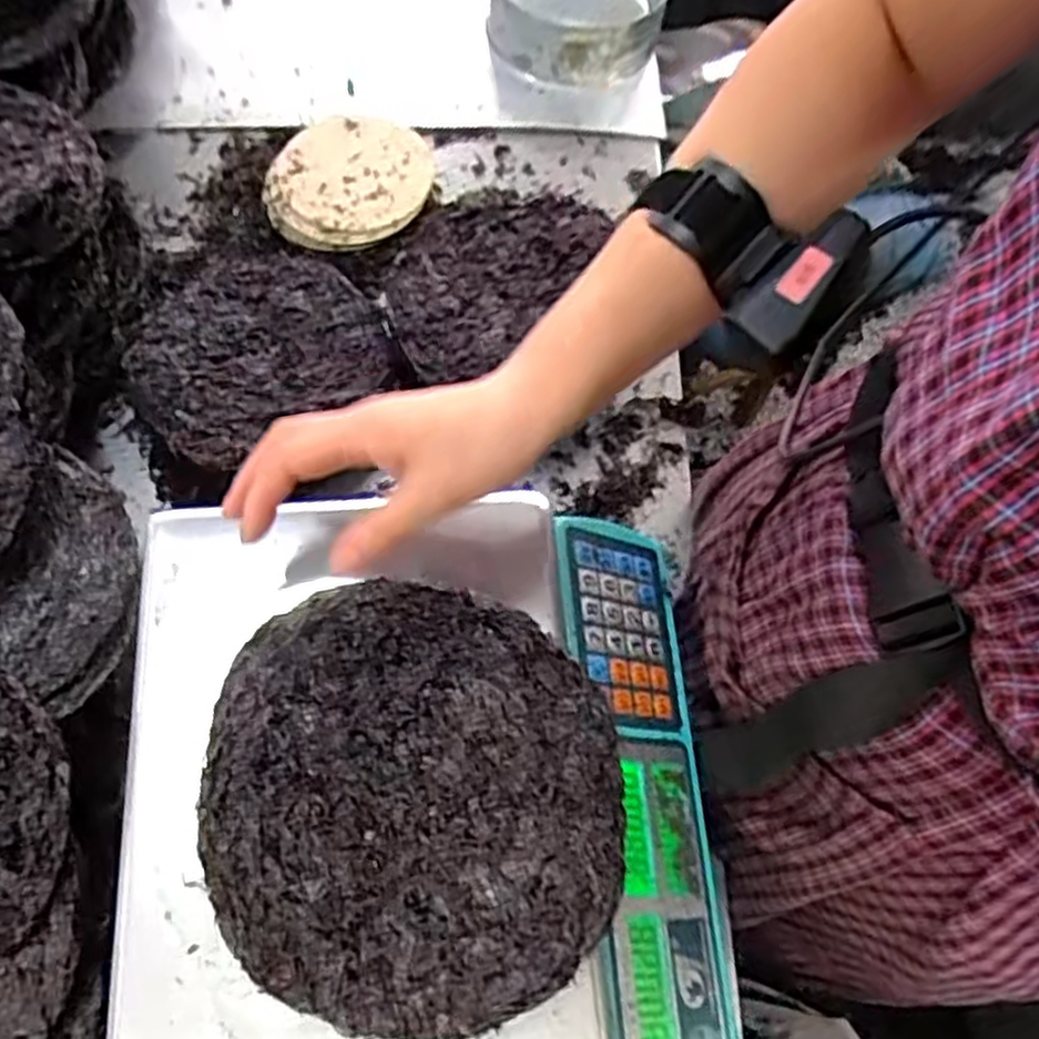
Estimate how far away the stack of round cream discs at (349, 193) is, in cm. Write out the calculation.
Edge pixels: (264, 182), (435, 182)
Real span ≈ 15.7 cm
Span in pixels = 435 - 264 = 171 px
Focal length ≈ 830 px
Depth = focal length · real span / span in pixels = 830 · 15.7 / 171 = 76.2 cm
